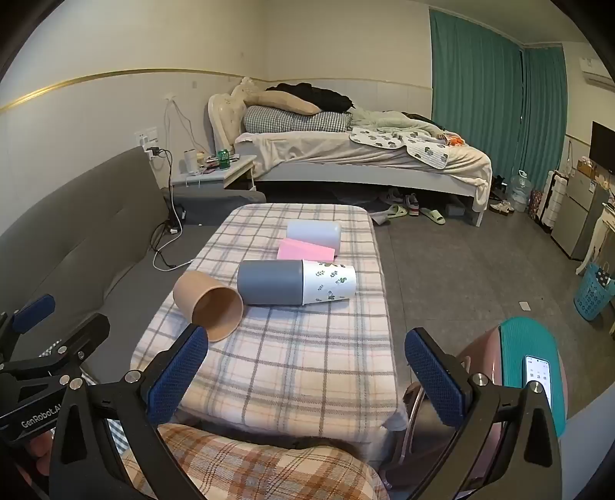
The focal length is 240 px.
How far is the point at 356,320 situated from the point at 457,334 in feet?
2.675

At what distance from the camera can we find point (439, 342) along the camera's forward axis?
838mm

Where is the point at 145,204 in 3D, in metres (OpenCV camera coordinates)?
(-0.731, -0.248, 0.880)

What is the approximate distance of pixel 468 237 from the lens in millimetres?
1459

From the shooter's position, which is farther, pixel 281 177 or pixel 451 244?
pixel 281 177

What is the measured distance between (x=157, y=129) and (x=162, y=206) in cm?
49.0

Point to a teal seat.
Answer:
[516, 341]

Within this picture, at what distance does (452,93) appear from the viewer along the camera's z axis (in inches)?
83.24

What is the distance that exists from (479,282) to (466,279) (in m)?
0.097

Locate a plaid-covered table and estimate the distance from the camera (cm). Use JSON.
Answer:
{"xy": [292, 370], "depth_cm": 28.6}

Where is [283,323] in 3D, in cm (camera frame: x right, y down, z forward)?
(-3.5, 9.9, 35.0)

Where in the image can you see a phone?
(537,376)

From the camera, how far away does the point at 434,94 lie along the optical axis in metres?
2.189

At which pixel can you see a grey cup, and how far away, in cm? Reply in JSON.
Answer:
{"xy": [270, 282], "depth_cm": 34.3}

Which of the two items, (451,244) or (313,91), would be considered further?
(313,91)

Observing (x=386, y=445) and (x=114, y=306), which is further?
(x=114, y=306)

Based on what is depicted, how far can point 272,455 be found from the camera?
186 mm

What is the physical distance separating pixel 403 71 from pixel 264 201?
2723mm

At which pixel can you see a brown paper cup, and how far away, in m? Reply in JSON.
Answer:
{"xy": [208, 302], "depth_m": 0.379}

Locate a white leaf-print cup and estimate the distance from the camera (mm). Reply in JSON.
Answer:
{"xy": [328, 282], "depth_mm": 347}

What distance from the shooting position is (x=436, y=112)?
2.338 m

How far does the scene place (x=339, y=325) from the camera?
0.343m

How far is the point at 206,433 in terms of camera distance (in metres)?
0.215
